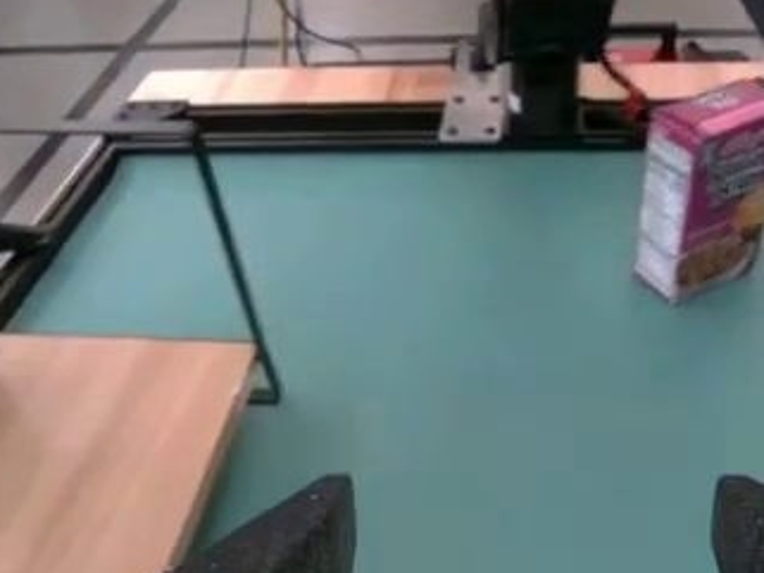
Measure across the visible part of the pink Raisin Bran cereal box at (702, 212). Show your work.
Physical span ~ 12.8 cm
Opposite edges: (686, 296), (728, 86)
Apparent span = sqrt((728 - 686)**2 + (296 - 86)**2) = 214 px
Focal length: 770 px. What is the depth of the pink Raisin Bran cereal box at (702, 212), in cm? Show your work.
Distance = focal length * physical span / apparent span = 770 * 12.8 / 214 = 46.1 cm
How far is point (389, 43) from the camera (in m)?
2.738
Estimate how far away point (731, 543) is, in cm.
10.0
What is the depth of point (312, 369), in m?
0.480
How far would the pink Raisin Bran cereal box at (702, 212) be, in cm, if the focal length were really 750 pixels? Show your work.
Distance = focal length * physical span / apparent span = 750 * 12.8 / 214 = 44.9 cm
